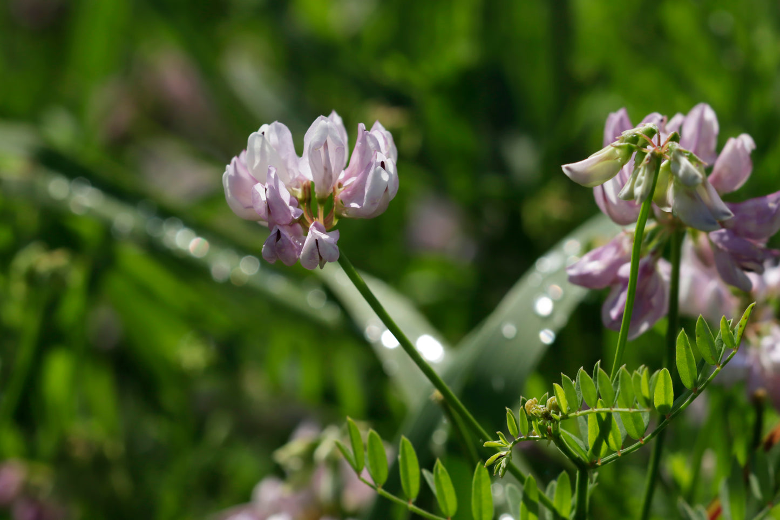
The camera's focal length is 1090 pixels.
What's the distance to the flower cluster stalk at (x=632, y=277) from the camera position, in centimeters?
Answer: About 16.9 centimeters
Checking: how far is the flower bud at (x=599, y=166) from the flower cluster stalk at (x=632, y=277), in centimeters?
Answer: About 1.9 centimeters
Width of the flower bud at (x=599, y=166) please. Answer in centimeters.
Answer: About 0.5 centimeters
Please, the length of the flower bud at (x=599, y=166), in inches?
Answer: About 0.4 inches
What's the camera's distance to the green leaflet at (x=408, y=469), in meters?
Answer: About 0.189 meters
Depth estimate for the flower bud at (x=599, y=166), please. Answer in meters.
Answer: About 0.172 meters
